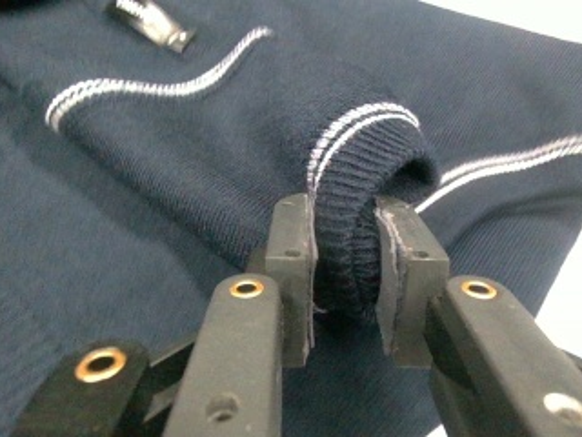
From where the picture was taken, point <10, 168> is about 169 mm away.
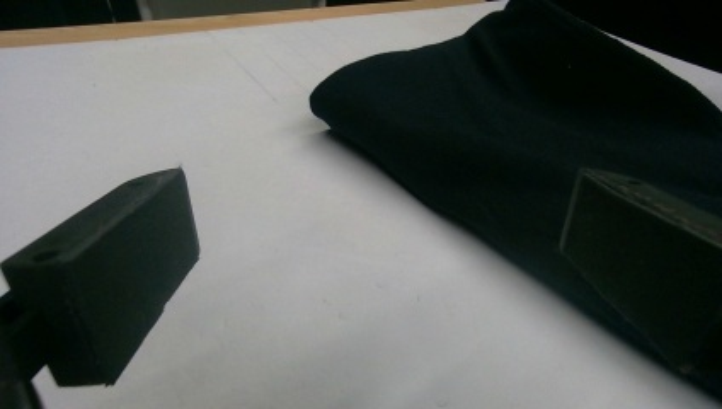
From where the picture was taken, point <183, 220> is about 82 mm away.
